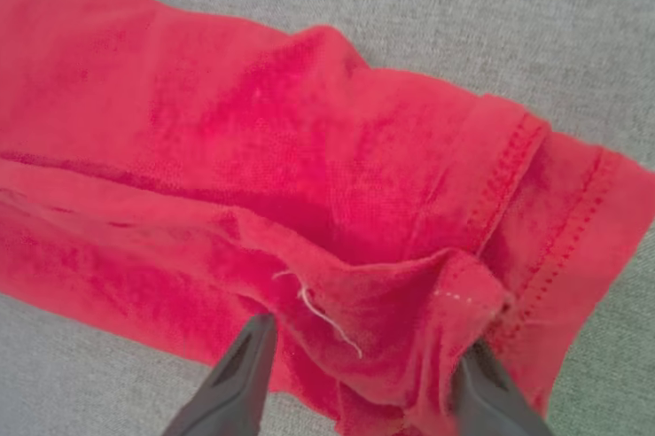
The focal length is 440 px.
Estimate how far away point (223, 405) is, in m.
0.078
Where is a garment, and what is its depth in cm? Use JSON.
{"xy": [143, 160], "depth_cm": 15.5}
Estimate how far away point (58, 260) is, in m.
0.170
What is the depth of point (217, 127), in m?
0.145
